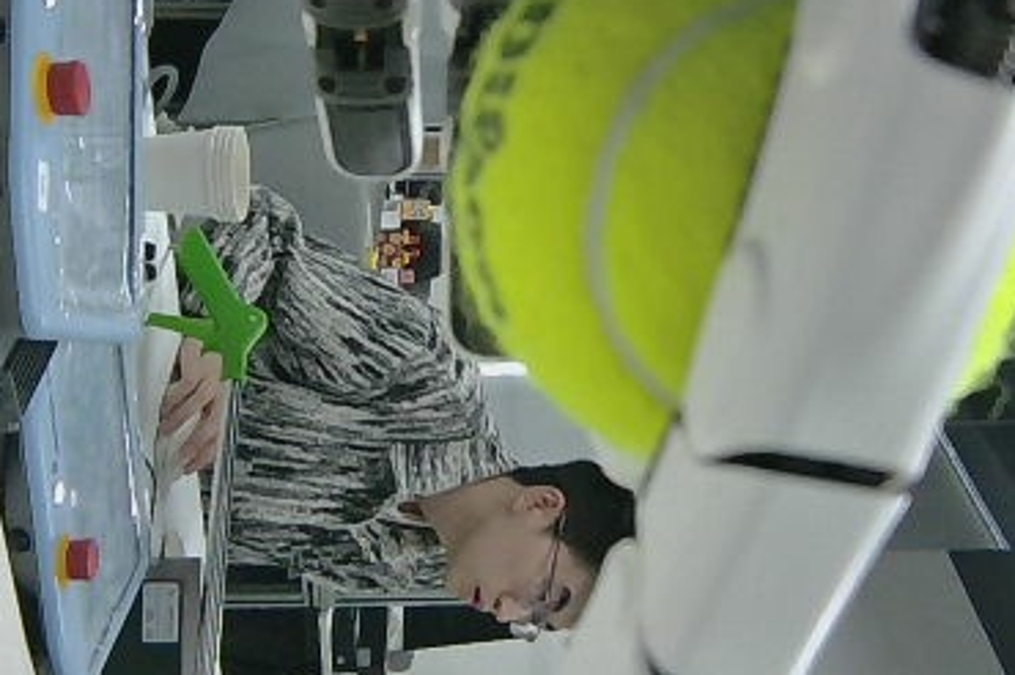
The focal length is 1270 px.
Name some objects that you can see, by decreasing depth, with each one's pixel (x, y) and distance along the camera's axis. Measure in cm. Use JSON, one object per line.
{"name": "green clamp", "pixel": [231, 327], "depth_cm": 120.4}
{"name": "white cup", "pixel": [187, 171], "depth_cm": 103.0}
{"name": "red emergency stop button", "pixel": [80, 555], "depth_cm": 84.9}
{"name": "red emergency stop button", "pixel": [67, 86], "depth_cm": 63.4}

